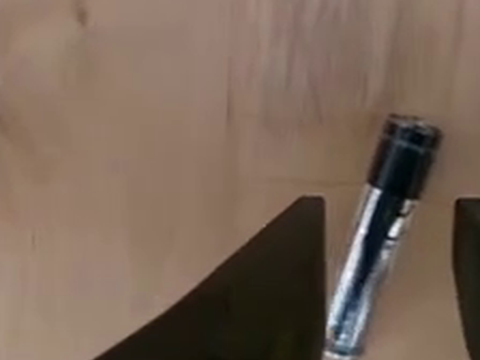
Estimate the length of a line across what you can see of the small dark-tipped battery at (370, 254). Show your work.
True span: about 4.3 cm
Edges: (336, 358), (416, 118)
Span in the image = sqrt((416 - 336)^2 + (358 - 118)^2) = 253 px
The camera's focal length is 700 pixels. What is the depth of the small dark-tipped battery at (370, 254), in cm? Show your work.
Distance = focal length * true span / span in the image = 700 * 4.3 / 253 = 11.9 cm
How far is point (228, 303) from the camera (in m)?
0.068
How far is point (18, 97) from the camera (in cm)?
12.7
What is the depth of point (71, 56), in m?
0.126
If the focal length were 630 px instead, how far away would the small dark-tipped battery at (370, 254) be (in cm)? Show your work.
Distance = focal length * true span / span in the image = 630 * 4.3 / 253 = 10.7 cm
